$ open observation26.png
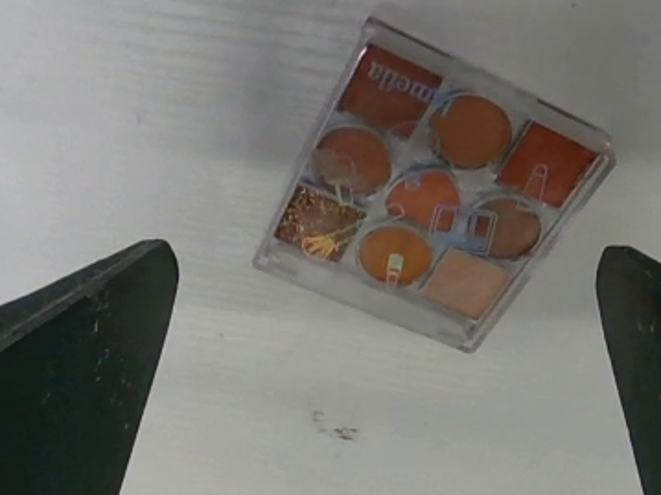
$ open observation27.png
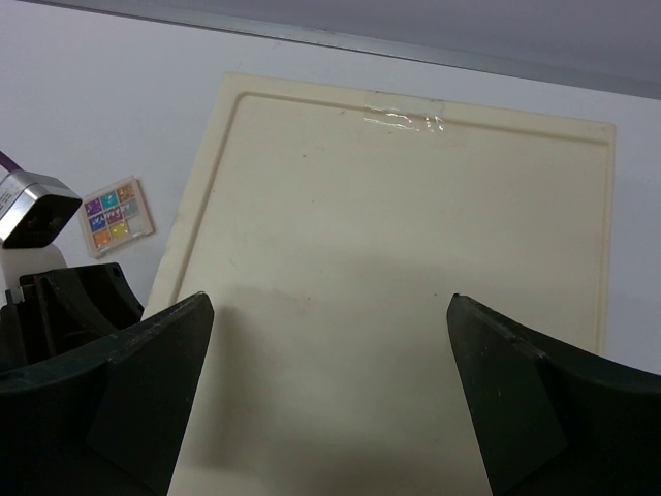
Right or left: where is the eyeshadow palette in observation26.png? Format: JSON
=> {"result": "right"}
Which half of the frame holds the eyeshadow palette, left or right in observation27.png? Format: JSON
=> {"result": "left"}
